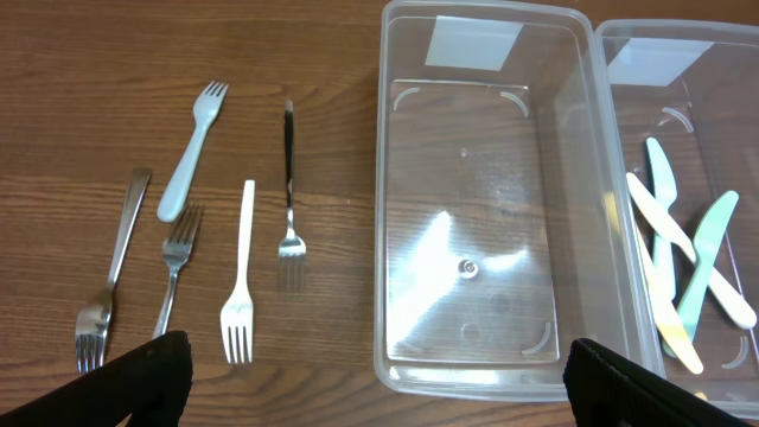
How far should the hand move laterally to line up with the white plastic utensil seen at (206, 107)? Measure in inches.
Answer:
Left by 7.0in.
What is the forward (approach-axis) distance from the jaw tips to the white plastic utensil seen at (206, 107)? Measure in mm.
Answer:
Roughly 330mm.
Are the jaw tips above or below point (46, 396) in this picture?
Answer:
Above.
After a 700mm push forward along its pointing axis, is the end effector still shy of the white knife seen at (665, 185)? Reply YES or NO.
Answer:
NO.
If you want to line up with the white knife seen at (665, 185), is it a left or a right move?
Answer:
Right.
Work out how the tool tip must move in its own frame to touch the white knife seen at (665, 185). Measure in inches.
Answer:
Right by 11.5in; down by 2.9in; forward by 11.6in.
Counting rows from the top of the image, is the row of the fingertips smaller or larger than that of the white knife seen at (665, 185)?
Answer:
Larger.
